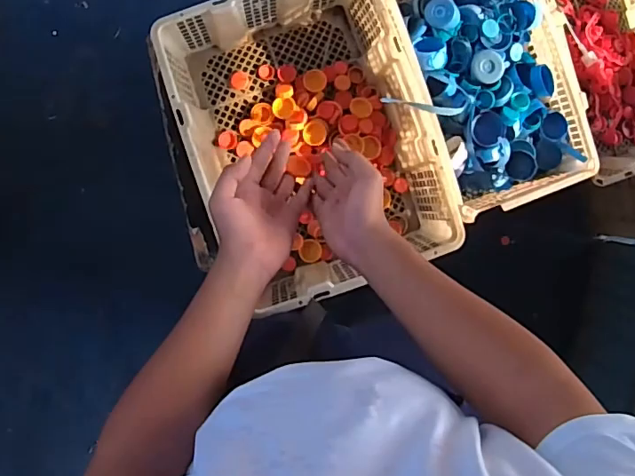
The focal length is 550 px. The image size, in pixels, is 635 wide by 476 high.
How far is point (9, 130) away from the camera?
1.39 m

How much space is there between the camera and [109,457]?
0.40 m

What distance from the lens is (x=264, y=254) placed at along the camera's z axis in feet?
1.81

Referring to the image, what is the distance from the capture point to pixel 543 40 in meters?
0.85

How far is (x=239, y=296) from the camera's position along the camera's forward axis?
0.52 metres

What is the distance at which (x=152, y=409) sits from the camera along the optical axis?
42.7 cm

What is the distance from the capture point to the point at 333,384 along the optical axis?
0.41 m

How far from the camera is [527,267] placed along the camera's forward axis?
1637 millimetres

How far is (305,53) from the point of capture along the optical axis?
0.93 m
